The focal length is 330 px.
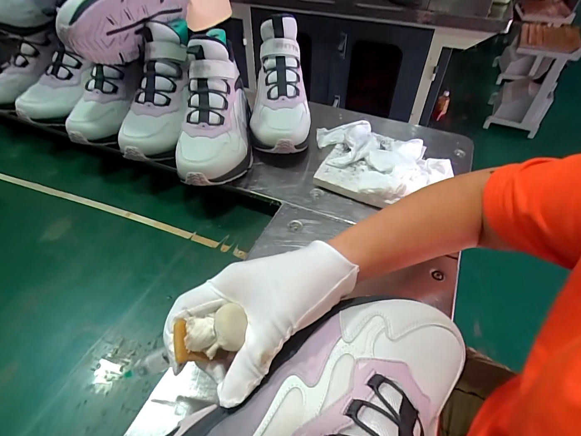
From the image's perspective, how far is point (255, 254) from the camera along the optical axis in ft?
1.30

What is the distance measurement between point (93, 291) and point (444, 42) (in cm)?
146.5

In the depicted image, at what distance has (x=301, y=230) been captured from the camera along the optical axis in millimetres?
423

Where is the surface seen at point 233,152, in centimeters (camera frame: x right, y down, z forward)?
(-8.1, -9.3, 46.3)

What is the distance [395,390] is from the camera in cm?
20.9

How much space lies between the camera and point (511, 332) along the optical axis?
1046 mm

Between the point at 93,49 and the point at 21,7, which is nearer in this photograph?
the point at 93,49

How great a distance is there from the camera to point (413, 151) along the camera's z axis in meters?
0.48

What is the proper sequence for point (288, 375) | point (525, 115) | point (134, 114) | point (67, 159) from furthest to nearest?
point (525, 115) → point (67, 159) → point (134, 114) → point (288, 375)

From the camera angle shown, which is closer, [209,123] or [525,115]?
[209,123]

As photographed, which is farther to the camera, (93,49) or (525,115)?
(525,115)

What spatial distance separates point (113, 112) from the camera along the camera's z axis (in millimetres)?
517

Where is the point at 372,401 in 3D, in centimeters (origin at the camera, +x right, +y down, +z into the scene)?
(4.9, 10.9, 19.5)

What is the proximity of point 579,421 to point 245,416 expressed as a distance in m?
0.20

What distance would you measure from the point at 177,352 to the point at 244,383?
0.05m

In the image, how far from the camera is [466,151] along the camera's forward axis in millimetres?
542

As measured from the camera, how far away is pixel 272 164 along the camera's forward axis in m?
0.52

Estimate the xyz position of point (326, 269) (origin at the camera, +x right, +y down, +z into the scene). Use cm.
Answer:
(2.5, 3.7, 23.1)

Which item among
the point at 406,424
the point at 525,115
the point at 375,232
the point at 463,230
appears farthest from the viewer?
the point at 525,115

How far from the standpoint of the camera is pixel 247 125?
526mm

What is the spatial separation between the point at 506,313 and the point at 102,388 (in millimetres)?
1142

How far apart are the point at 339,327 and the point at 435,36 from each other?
1447 mm

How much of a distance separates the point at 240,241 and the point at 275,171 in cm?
12.8
